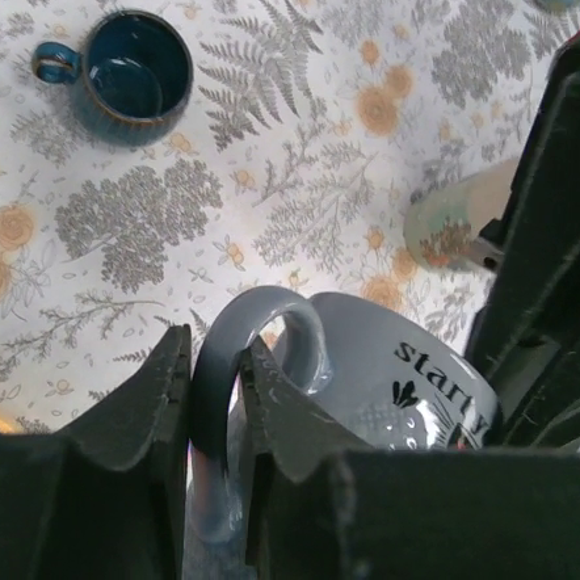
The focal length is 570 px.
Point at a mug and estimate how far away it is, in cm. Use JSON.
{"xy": [127, 74], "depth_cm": 42.7}
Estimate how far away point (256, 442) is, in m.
0.08
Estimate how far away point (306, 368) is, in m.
0.15
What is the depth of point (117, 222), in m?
0.42
